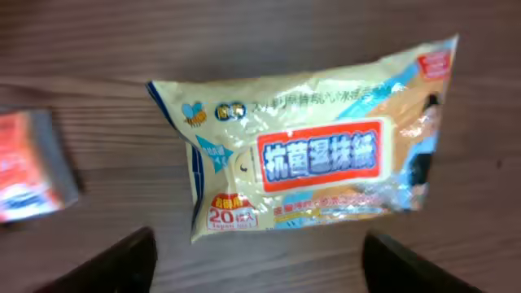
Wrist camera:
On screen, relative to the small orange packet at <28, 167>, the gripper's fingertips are lower.
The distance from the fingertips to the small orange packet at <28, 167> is 0.182 metres.
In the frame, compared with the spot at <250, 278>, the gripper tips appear higher.
